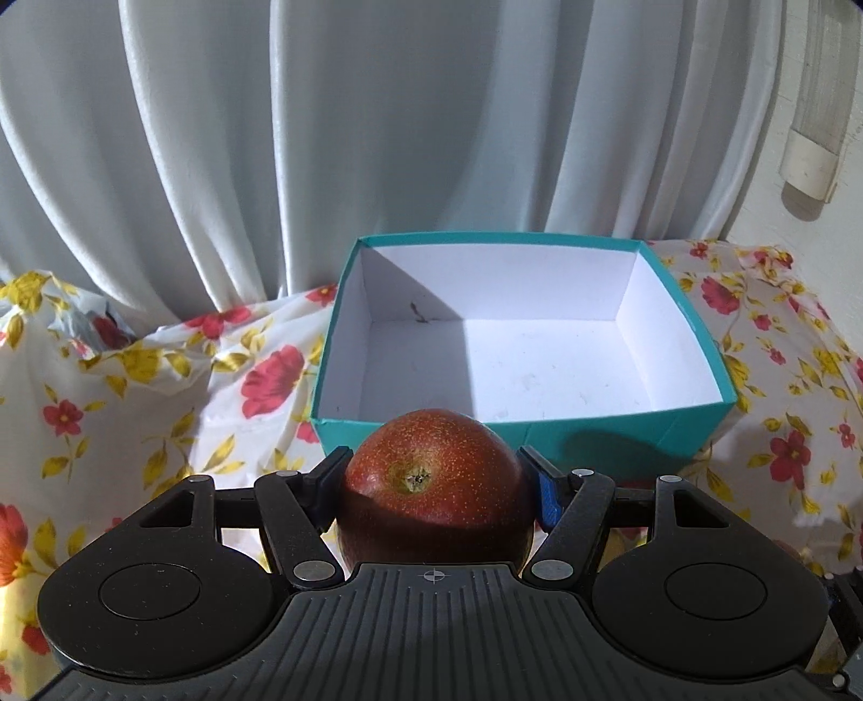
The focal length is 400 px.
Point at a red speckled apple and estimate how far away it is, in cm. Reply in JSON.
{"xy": [432, 486], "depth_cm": 10.0}
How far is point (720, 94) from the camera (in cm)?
39.5
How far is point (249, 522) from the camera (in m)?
0.09
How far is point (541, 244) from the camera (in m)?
0.36
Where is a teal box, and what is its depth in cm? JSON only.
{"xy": [621, 437], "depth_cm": 23.3}
